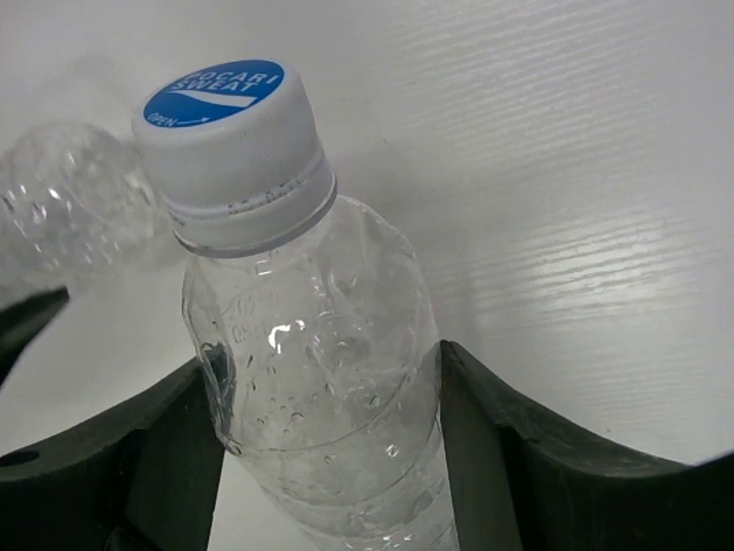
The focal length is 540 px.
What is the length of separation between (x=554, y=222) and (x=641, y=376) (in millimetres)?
86

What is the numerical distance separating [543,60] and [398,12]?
0.191ft

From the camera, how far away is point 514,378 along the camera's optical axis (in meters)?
0.259

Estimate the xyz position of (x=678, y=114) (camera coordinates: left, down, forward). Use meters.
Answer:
(-0.118, -0.061, 0.206)

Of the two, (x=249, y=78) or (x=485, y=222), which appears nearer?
(x=249, y=78)

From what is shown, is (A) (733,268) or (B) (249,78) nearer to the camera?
(B) (249,78)

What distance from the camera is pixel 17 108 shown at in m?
0.249

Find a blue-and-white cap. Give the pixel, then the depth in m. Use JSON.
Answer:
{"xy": [238, 157], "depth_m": 0.098}

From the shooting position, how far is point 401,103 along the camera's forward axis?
22.1 centimetres

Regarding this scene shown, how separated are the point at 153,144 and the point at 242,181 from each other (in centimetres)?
1.7

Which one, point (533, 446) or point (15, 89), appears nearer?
point (533, 446)

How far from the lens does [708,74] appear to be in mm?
200

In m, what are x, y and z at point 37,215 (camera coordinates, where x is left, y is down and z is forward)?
(0.138, -0.025, 0.222)

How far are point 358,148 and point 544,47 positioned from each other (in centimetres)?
8.1

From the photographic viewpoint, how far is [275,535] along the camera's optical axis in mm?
325

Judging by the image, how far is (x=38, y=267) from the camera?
0.227 metres

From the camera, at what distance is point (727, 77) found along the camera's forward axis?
0.199m

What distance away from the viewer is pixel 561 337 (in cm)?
24.7
